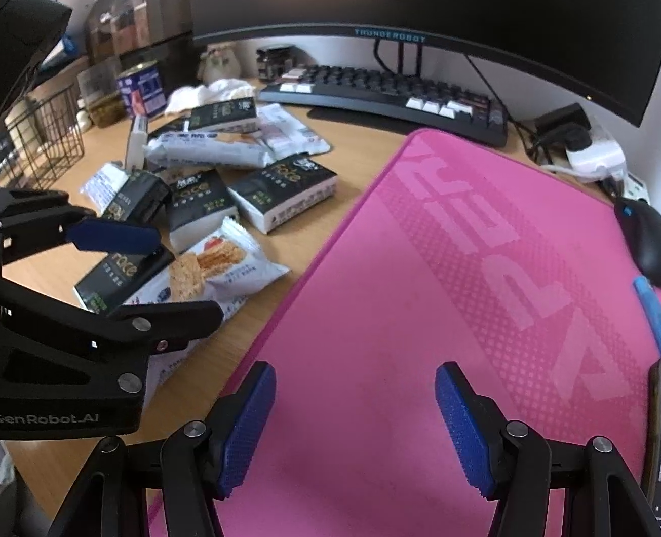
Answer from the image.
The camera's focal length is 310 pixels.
The real-world distance between point column 523, row 368 and point column 590, row 336 is approximately 6.1 cm.
Looking through the camera, point column 349, row 259 is about 17.9 cm away.
For point column 523, row 368 versus point column 237, row 107, the deeper object is point column 237, row 107.
